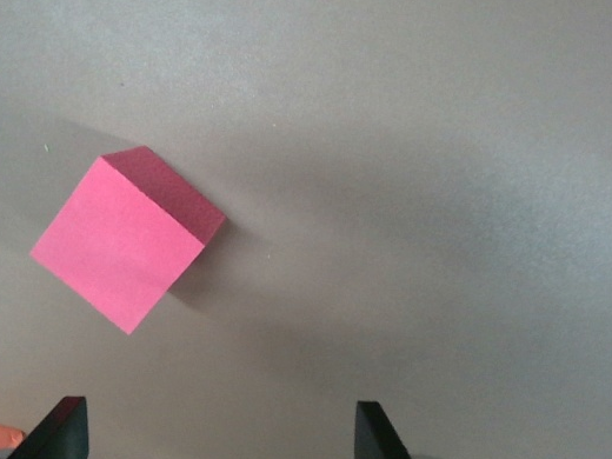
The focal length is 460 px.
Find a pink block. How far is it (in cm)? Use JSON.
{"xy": [133, 224], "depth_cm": 20.0}
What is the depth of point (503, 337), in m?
0.263
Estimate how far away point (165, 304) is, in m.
0.275
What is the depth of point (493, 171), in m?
0.236
